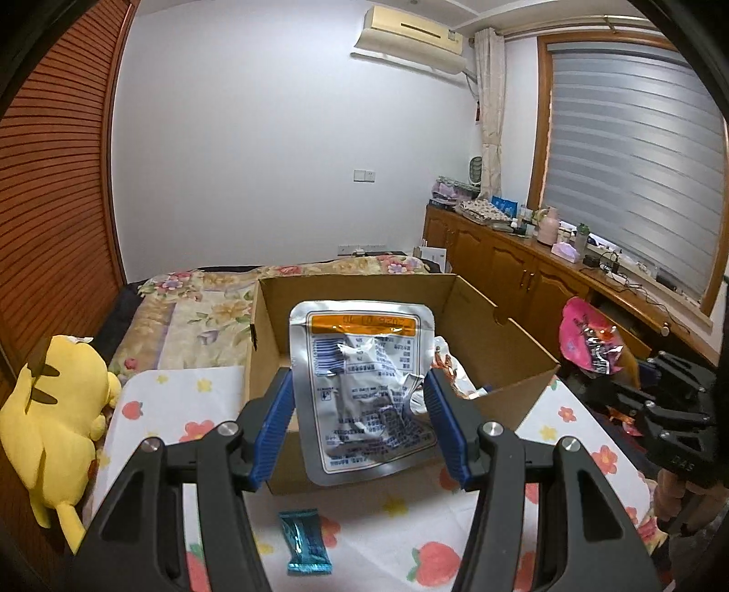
What would you say the width of the crinkled silver foil pouch is?
5 cm
Quick one: depth of the crinkled silver foil pouch?
11 cm
I need to know which of the floral tablecloth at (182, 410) and the open cardboard box is farther from the camera.
the open cardboard box
